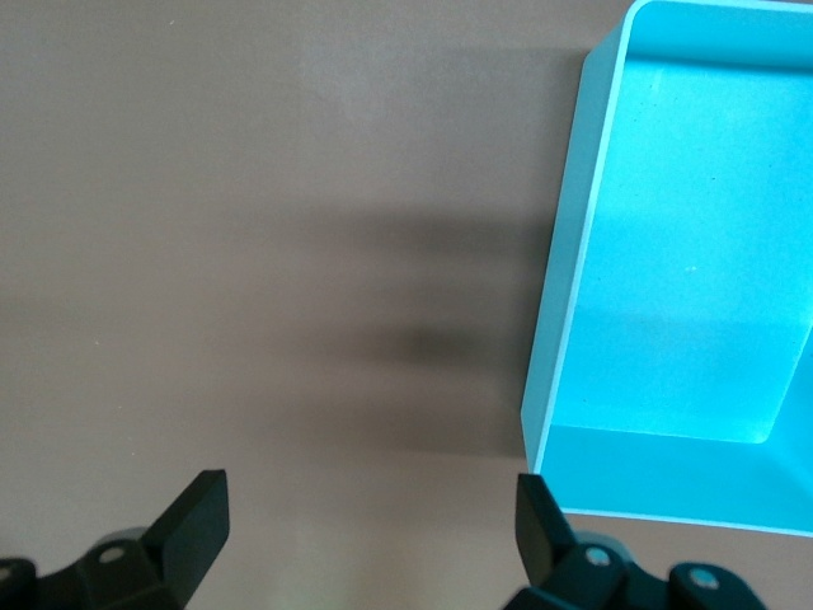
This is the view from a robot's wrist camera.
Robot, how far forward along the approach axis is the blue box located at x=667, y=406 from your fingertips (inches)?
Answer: Around 10.0 in forward.
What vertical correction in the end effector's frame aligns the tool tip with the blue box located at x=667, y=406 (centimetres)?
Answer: The TCP, moving up or down in the gripper frame to center on the blue box located at x=667, y=406, needs to go 5.6 cm down.
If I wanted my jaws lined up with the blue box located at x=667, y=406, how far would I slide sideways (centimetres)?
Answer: 23.8 cm to the right to line up with the blue box located at x=667, y=406.
